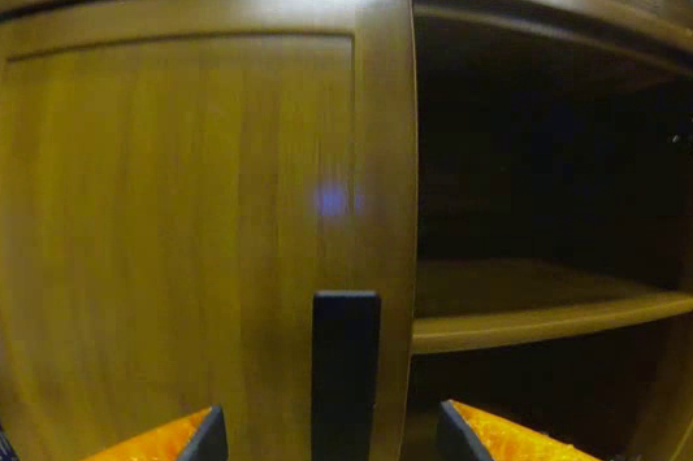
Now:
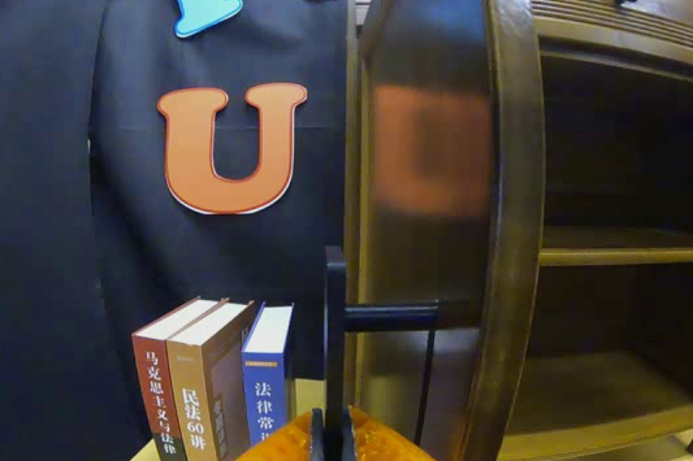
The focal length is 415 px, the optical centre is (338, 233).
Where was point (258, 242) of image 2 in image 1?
hidden
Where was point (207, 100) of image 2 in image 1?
hidden
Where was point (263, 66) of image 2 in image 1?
hidden
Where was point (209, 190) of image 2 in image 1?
hidden
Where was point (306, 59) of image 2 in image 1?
hidden
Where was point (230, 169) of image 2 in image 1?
hidden
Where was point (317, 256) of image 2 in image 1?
hidden
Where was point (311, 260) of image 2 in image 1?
hidden
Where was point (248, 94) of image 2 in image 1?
hidden
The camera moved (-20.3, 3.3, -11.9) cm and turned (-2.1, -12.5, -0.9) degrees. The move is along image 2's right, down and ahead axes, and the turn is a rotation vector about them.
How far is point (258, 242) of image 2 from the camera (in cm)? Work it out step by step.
Match in image 1: hidden, so can't triangulate
Estimated depth ~ 79.8 cm
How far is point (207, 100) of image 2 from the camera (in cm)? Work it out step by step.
Match in image 1: hidden, so can't triangulate
Estimated depth ~ 76.2 cm
